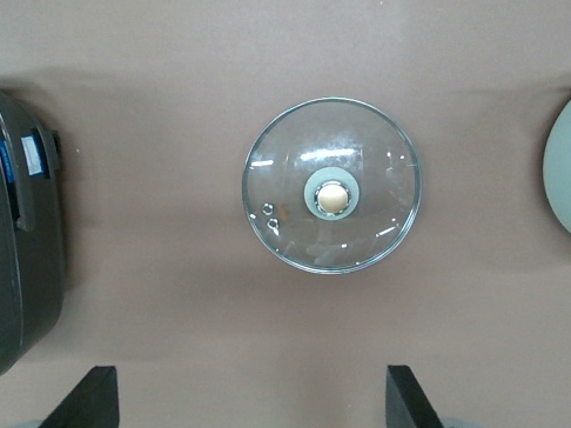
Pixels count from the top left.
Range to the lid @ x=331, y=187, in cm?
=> 54.8 cm.
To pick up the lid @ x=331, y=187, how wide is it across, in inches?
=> 9.2 in.
